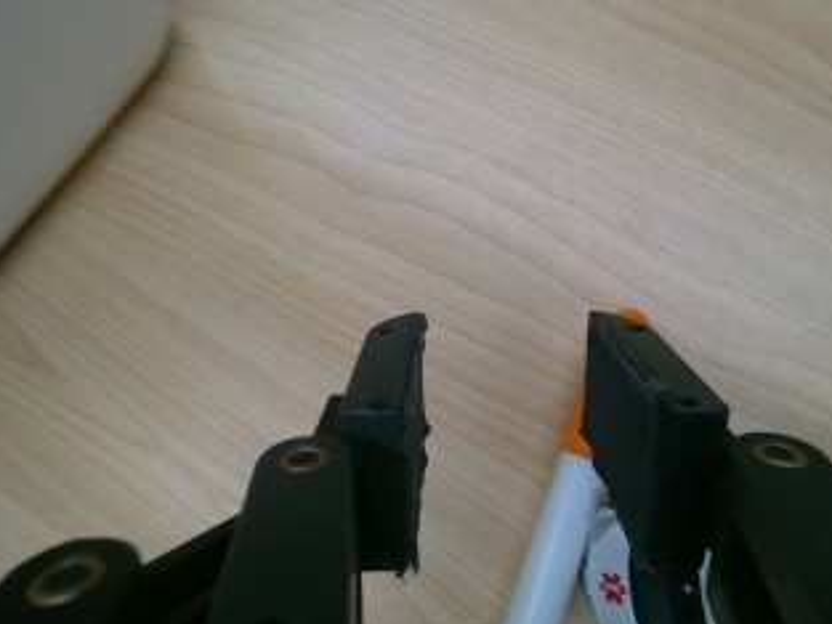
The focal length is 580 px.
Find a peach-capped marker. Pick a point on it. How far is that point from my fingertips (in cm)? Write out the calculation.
Where the fingertips would meet: at (502, 352), depth ≈ 11.2 cm
Peach-capped marker: at (548, 577), depth ≈ 16.3 cm
Ahead = object depth − fingertip depth = 16.3 − 11.2 = 5.1 cm
Right of the fingertips ≈ 1.7 cm
Down from the fingertips ≈ 6.7 cm
Straight-line distance = √(ahead² + right² + down²) = √(5.1² + 1.7² + 6.7²) = 8.6 cm
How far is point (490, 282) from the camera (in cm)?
19.3
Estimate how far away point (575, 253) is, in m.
0.193
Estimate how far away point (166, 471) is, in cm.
18.4
